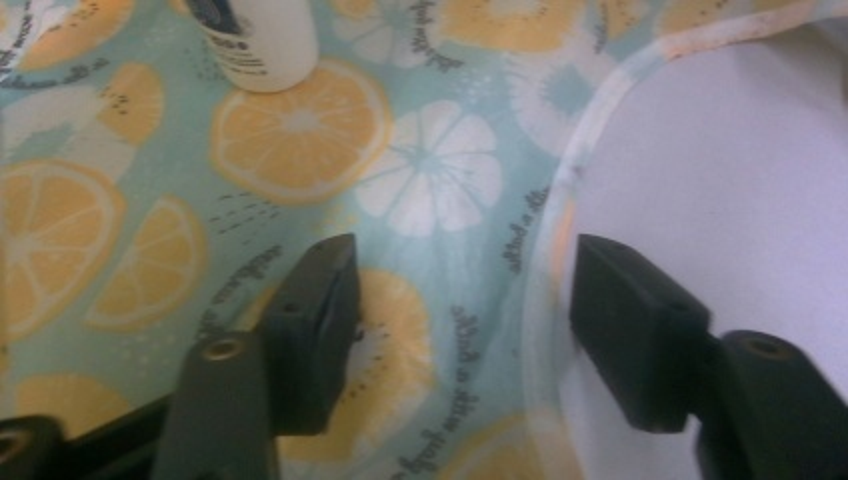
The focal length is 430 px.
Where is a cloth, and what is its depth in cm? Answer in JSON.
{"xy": [179, 179], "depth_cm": 11.2}
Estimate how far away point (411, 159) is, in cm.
11.8
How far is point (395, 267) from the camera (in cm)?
10.3
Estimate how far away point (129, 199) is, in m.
0.108
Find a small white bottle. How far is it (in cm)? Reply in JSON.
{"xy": [261, 31], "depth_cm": 11.2}
